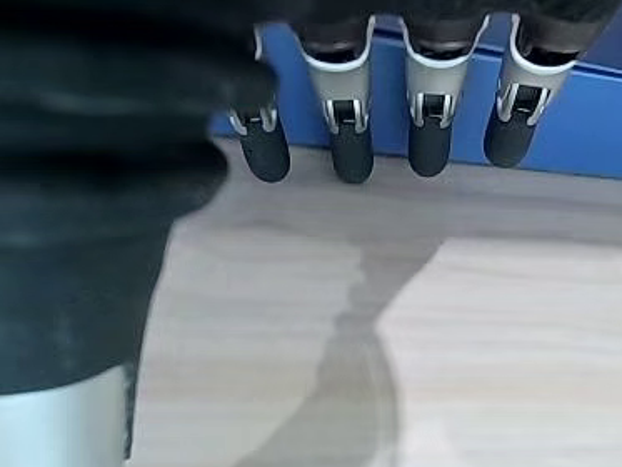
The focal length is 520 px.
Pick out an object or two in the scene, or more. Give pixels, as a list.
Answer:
- shelf [527,366]

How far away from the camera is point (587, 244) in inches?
7.50

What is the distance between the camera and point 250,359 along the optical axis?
0.135 m

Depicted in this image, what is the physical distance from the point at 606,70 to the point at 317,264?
0.129 m

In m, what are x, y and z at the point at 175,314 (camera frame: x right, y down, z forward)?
(-0.037, 0.022, 0.144)

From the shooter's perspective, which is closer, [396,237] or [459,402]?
[459,402]

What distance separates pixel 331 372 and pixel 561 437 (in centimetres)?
6.4

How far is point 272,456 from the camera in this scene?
0.119 meters

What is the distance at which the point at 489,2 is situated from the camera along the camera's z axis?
0.078 m

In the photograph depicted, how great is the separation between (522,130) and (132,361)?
0.126 meters

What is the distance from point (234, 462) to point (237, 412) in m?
0.012

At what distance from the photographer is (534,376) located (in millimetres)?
146

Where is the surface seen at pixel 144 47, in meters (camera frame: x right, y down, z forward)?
(-0.015, -0.017, 0.051)

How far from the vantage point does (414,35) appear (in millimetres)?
134

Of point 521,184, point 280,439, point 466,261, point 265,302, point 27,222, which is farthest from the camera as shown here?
point 521,184

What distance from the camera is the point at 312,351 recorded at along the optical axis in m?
0.139

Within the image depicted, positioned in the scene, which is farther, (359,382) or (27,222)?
(359,382)

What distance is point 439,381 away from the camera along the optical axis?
14.0cm
